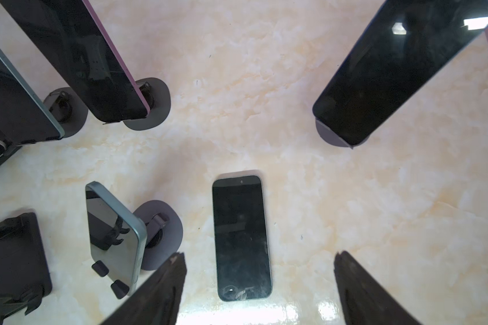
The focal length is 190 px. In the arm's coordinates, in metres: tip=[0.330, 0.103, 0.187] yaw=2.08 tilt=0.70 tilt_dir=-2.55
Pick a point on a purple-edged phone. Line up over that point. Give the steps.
Purple-edged phone: at (48, 7)
Where the gripper would land: (265, 223)
Gap right in the picture ~ -0.186 m
Gap up in the picture ~ 0.185 m
Picture right, in the arm's axes = (cos(yaw), sin(yaw)) = (cos(2.08), sin(2.08)) = (-0.487, 0.873)
Picture up, in the arm's axes = (-sin(yaw), cos(yaw)) = (-0.873, -0.487)
Move = gap right * picture right + gap up * picture up = -0.186 * (-0.487, 0.873) + 0.185 * (-0.873, -0.487) = (-0.071, -0.252) m
Target = tip + move = (0.330, 0.103) + (-0.071, -0.252) = (0.259, -0.149) m
Length of the move = sqrt((-0.071)**2 + (-0.252)**2) = 0.262 m
Lined up before moving (within 0.02 m)? 0.262 >= 0.02, so no
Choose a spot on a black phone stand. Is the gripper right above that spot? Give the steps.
Black phone stand: at (153, 88)
Where the gripper would land: (265, 223)
Gap right in the picture ~ -0.179 m
Gap up in the picture ~ 0.195 m
Picture right, in the arm's axes = (cos(yaw), sin(yaw)) = (cos(2.08), sin(2.08)) = (-0.487, 0.873)
Picture up, in the arm's axes = (-sin(yaw), cos(yaw)) = (-0.873, -0.487)
Move = gap right * picture right + gap up * picture up = -0.179 * (-0.487, 0.873) + 0.195 * (-0.873, -0.487) = (-0.083, -0.251) m
Target = tip + move = (0.330, 0.103) + (-0.083, -0.251) = (0.247, -0.148) m
Length of the move = sqrt((-0.083)**2 + (-0.251)**2) = 0.264 m
Lined up (within 0.02 m)? 0.264 >= 0.02, so no
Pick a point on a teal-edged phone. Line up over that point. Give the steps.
Teal-edged phone: at (117, 229)
Where the gripper would land: (265, 223)
Gap right in the picture ~ -0.131 m
Gap up in the picture ~ 0.005 m, ignoring height (the point only appears below the landing spot because of the viewpoint)
Picture right, in the arm's axes = (cos(yaw), sin(yaw)) = (cos(2.08), sin(2.08)) = (-0.487, 0.873)
Picture up, in the arm's axes = (-sin(yaw), cos(yaw)) = (-0.873, -0.487)
Move = gap right * picture right + gap up * picture up = -0.131 * (-0.487, 0.873) + 0.005 * (-0.873, -0.487) = (0.059, -0.117) m
Target = tip + move = (0.330, 0.103) + (0.059, -0.117) = (0.389, -0.014) m
Length of the move = sqrt(0.059**2 + (-0.117)**2) = 0.131 m
Lined up before moving (within 0.02 m)? 0.131 >= 0.02, so no
